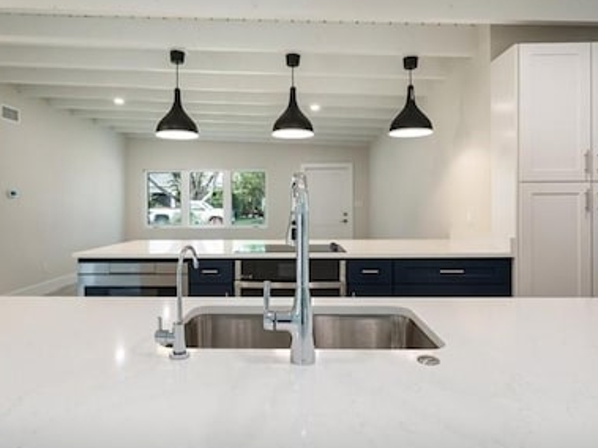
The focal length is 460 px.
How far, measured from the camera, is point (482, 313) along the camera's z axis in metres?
1.41

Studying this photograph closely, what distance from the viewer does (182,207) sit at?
8805 millimetres

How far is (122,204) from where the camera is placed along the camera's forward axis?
28.1 ft

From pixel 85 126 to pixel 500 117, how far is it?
6108 mm

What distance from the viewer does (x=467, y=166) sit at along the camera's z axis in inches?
161

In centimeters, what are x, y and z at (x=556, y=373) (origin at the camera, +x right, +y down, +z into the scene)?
(51, 29, 93)

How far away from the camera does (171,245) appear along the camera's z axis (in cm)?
366

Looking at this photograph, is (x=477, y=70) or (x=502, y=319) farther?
(x=477, y=70)

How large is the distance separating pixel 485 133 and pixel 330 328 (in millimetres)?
2849

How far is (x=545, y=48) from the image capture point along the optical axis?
9.88 feet

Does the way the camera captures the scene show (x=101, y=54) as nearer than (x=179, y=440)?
No

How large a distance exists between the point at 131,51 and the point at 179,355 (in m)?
4.00

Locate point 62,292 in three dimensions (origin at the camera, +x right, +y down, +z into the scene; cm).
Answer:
(-324, 93, 625)

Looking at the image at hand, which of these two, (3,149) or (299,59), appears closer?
(299,59)

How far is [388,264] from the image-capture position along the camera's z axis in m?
3.14

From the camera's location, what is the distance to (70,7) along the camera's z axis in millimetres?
3010

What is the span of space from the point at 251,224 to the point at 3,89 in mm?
4717

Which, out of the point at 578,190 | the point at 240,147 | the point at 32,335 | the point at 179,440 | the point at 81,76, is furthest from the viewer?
the point at 240,147

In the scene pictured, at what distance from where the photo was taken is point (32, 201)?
5716 millimetres

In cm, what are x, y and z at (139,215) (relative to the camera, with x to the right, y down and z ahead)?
(-305, -17, 873)

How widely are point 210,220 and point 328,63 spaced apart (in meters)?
5.05

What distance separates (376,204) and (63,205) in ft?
16.4

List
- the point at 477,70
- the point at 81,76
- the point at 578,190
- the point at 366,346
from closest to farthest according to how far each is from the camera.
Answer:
the point at 366,346, the point at 578,190, the point at 477,70, the point at 81,76
